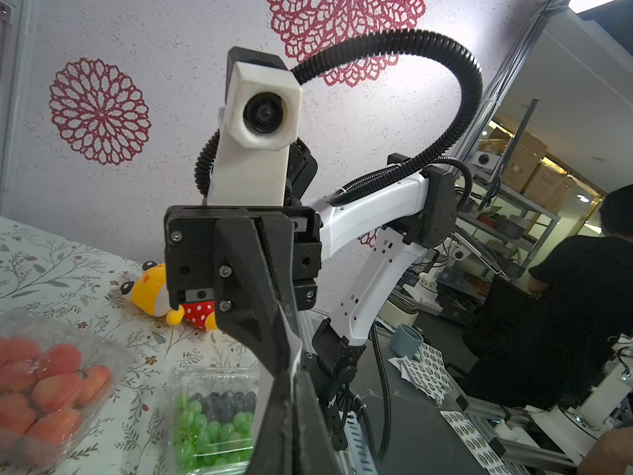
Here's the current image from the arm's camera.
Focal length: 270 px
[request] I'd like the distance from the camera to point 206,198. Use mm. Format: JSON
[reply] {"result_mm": 173}
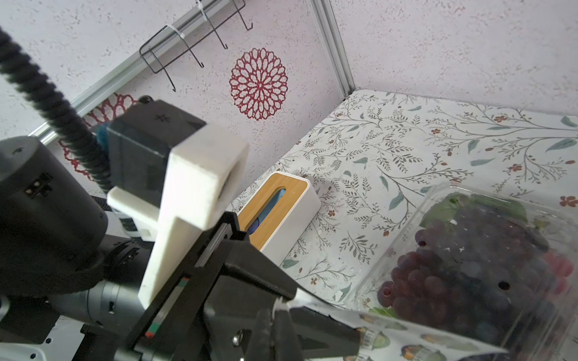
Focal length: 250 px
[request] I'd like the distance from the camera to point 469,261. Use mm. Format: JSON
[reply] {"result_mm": 254}
